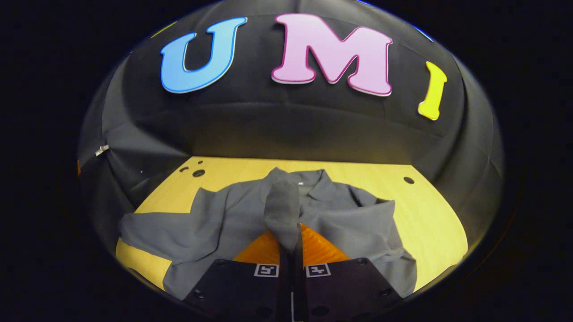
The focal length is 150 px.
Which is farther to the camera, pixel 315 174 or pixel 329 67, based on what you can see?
pixel 315 174

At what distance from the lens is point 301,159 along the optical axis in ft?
1.78

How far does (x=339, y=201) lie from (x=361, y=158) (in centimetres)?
27.3

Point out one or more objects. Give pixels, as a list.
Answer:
- yellow table (429, 219)
- sleeve (282, 209)

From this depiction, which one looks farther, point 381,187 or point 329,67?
point 381,187

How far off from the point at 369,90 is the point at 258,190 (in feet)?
1.50

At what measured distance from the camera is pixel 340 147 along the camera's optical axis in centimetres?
48.4

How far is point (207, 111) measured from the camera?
37.8 cm

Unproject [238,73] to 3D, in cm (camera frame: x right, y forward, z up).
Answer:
(-13.1, 29.4, 27.7)

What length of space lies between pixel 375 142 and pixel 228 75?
0.54 meters

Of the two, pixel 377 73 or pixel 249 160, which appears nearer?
pixel 377 73

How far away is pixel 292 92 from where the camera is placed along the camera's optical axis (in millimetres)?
338

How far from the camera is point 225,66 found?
10.66 inches

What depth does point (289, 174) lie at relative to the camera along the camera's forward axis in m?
0.46

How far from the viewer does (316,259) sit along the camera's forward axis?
2.94 inches

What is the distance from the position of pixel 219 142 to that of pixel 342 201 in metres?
0.47

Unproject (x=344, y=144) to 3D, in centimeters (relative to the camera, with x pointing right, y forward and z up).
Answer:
(20.1, 47.2, 8.0)

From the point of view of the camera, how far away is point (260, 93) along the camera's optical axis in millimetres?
341
